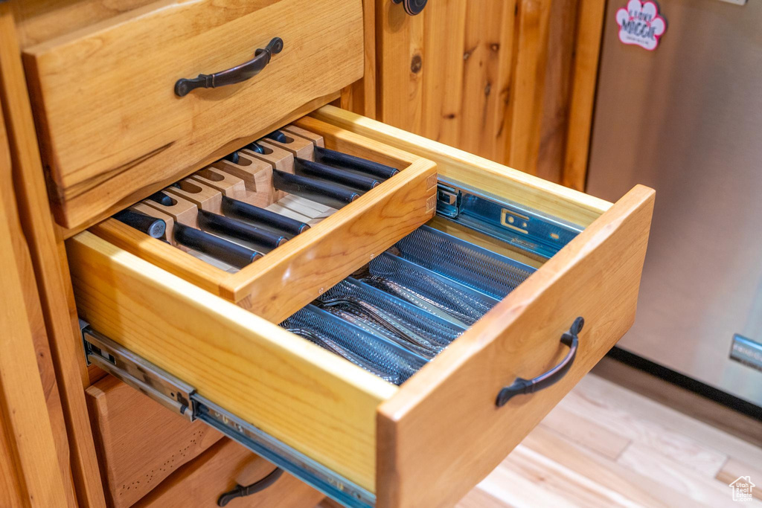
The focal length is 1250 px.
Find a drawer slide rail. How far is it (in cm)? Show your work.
Pixel: (504, 219)
Endpoints: (437, 195), (568, 242)
Size in the image = sqrt((568 - 437)**2 + (242 - 195)**2) = 139 px
Real size ~ 16.5 cm
Distance from the camera = focal length * real size / size in the image = 1250 * 16.5 / 139 = 148.4 cm
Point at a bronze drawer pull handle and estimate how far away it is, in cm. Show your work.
Pixel: (231, 72)
Endpoints: (175, 94), (283, 48)
Size in the image = sqrt((283 - 175)**2 + (94 - 48)**2) = 117 px
Real size ~ 12.8 cm
Distance from the camera = focal length * real size / size in the image = 1250 * 12.8 / 117 = 136.8 cm
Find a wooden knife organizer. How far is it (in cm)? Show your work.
Pixel: (301, 251)
Endpoints: (94, 232), (435, 193)
Size in the image = sqrt((435 - 94)**2 + (232 - 193)**2) = 343 px
Real size ~ 38.3 cm
Distance from the camera = focal length * real size / size in the image = 1250 * 38.3 / 343 = 139.6 cm
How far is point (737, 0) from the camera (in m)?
1.85
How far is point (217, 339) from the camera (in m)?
1.24
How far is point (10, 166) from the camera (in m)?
1.22
